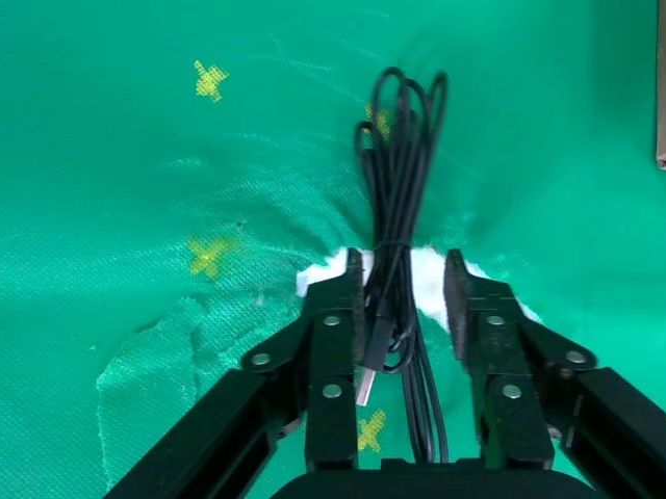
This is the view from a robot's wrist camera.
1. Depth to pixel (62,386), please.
Approximately 18 cm.
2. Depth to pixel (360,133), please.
Approximately 19 cm.
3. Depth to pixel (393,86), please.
Approximately 20 cm.
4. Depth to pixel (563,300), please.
Approximately 21 cm.
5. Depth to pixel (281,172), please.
Approximately 19 cm.
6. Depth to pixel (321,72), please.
Approximately 20 cm.
